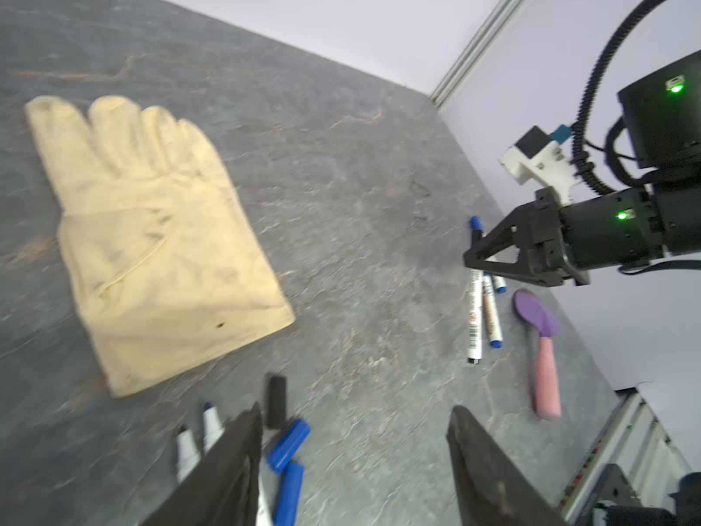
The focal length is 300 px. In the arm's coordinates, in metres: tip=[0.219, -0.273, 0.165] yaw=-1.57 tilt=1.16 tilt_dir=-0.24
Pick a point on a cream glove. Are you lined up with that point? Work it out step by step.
Cream glove: pixel (174, 283)
Going straight down, the gripper lands at: (236, 463)
Gap right in the picture ~ -0.072 m
Gap up in the picture ~ 0.108 m
Picture right, in the arm's axes = (cos(yaw), sin(yaw)) = (cos(-1.57), sin(-1.57)) = (0.001, -1.000)
Picture up, in the arm's axes = (-sin(yaw), cos(yaw)) = (1.000, 0.001)
Move = gap right * picture right + gap up * picture up = -0.072 * (0.001, -1.000) + 0.108 * (1.000, 0.001) = (0.108, 0.072) m
New position = tip + move = (0.219, -0.273) + (0.108, 0.072) = (0.327, -0.201) m
Distance to move = sqrt(0.108**2 + 0.072**2) = 0.130 m
Lined up (within 0.02 m)? 0.130 >= 0.02, so no
